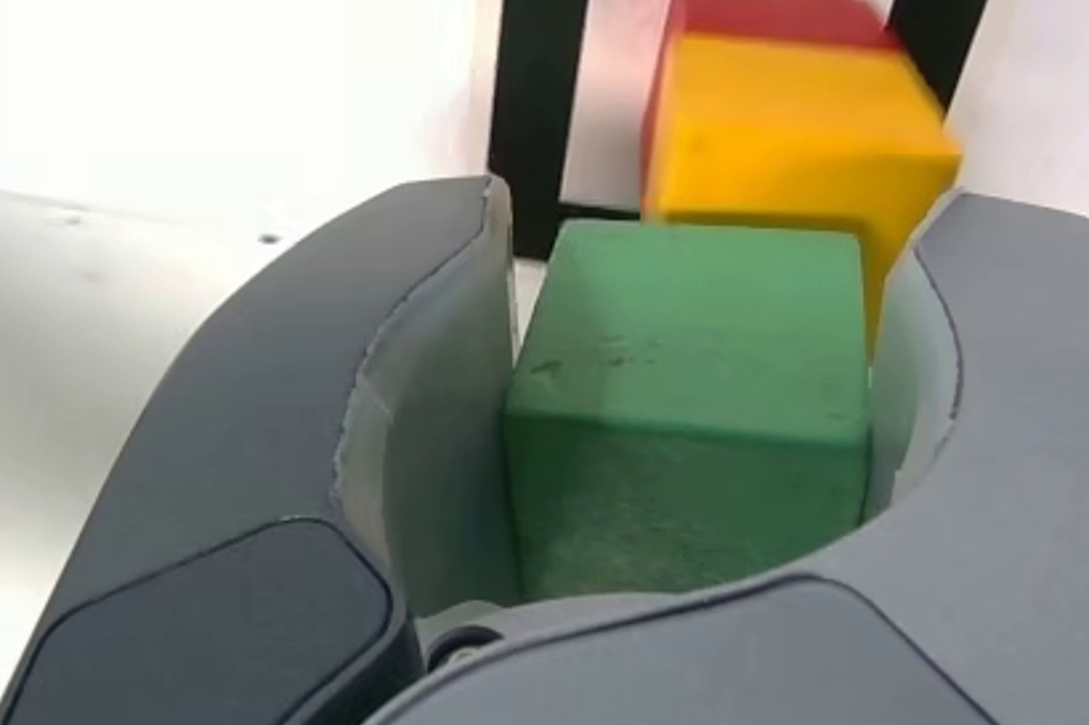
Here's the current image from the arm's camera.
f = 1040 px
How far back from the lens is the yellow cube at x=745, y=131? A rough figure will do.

Approximately 141mm

